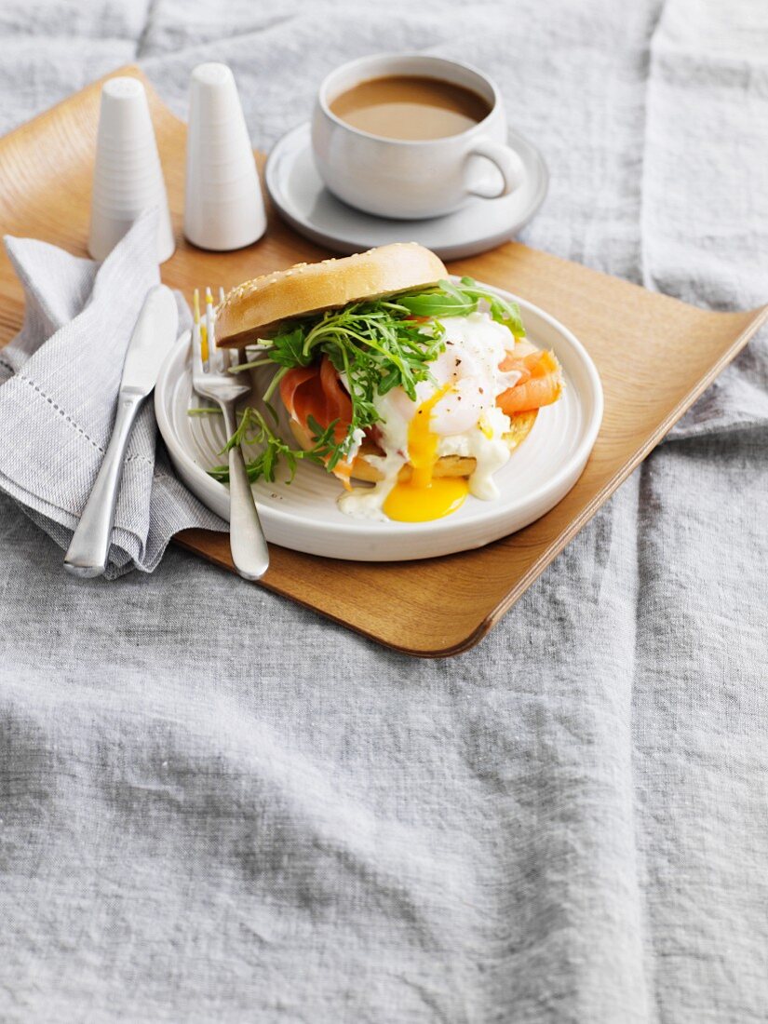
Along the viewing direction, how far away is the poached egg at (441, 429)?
Approx. 72.6 centimeters.
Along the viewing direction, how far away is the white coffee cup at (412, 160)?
Approx. 89.0 centimeters.
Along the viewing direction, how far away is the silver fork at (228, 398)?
Approx. 78.1 centimeters.
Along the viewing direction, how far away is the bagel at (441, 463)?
Approx. 73.9 centimeters.
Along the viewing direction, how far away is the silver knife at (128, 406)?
Approx. 77.0 centimeters.
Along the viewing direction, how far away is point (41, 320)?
Approx. 81.8 centimeters.
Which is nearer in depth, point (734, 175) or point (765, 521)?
Point (765, 521).
